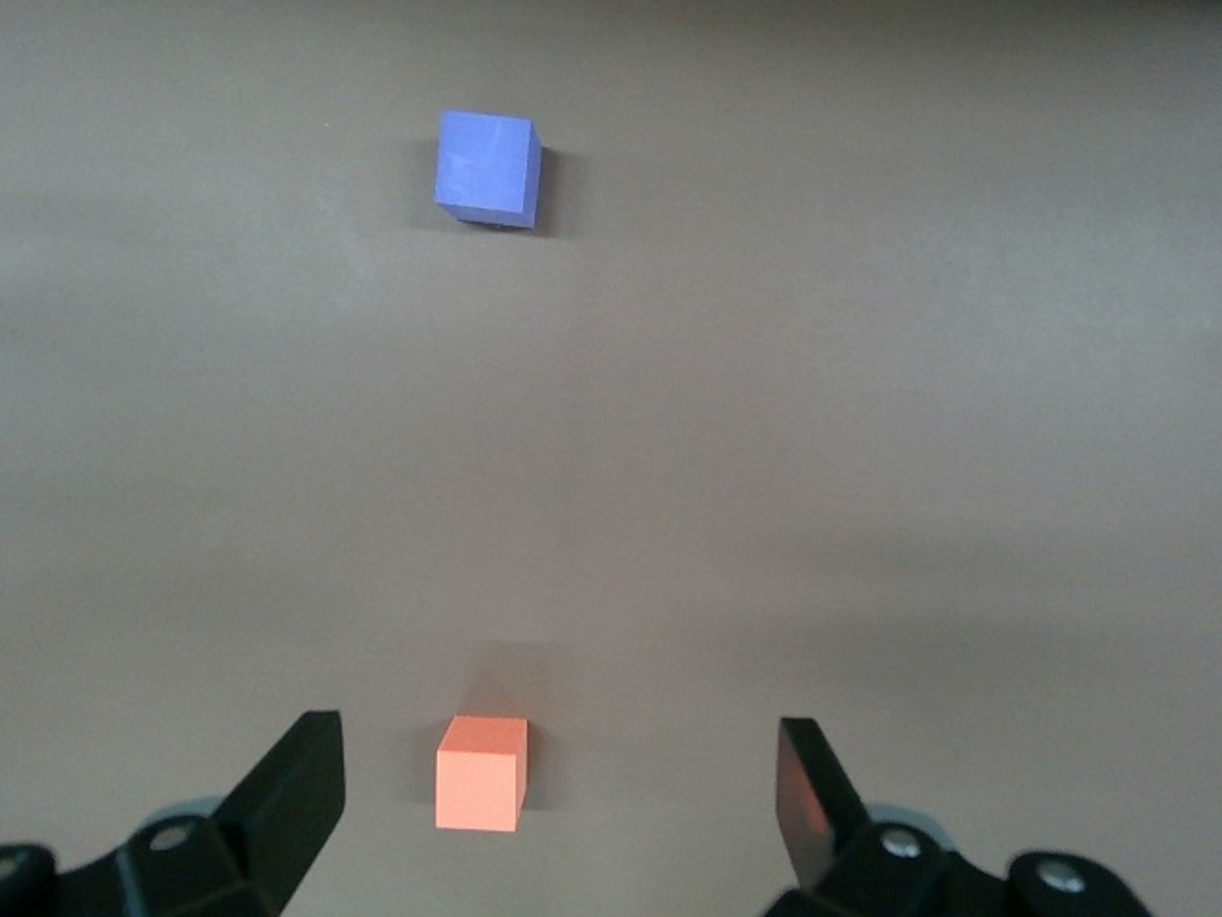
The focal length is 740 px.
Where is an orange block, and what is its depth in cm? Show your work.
Position in the image: (482, 772)
Edges: (479, 829), (484, 717)
Span in the image = sqrt((484 - 479)**2 + (829 - 717)**2) = 112 px
Actual span ~ 8.2 cm
Distance from the camera = focal length * actual span / span in the image = 740 * 8.2 / 112 = 54.2 cm
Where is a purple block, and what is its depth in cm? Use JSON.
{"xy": [489, 167], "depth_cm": 49.0}
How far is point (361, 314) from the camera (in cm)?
56.2
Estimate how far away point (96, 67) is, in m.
0.54
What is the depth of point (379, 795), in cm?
61.7
